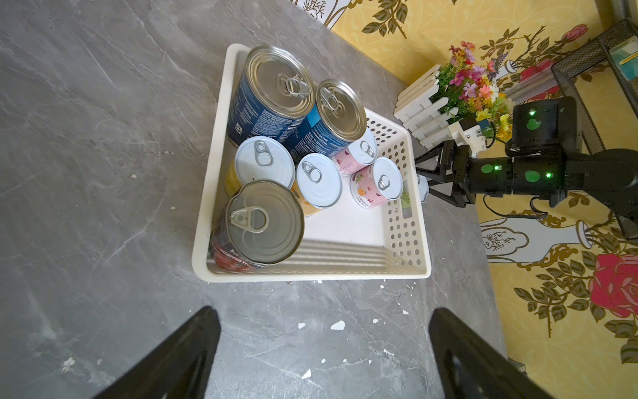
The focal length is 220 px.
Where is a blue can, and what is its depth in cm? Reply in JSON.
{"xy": [273, 101], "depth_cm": 24.1}
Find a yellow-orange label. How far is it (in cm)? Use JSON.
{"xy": [311, 208], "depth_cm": 30.5}
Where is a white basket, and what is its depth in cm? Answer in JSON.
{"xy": [357, 243], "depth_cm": 39.7}
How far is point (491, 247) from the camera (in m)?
0.71
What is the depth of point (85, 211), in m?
0.22
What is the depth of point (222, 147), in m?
0.23
